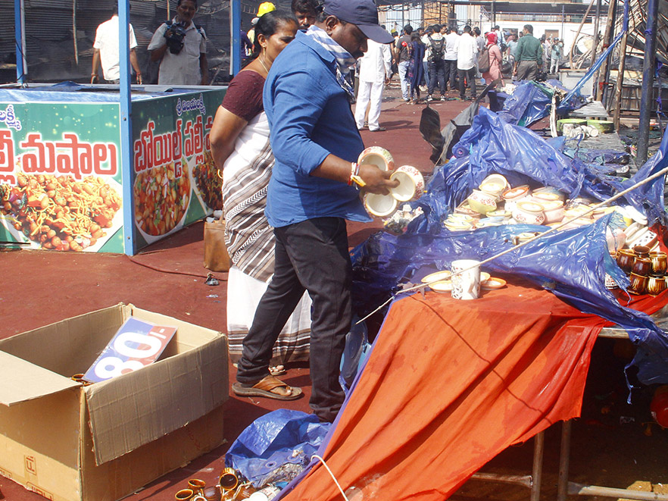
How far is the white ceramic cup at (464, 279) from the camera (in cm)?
263.5
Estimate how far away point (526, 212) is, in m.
3.502
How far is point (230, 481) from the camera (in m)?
2.658
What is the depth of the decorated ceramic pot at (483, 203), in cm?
391.2
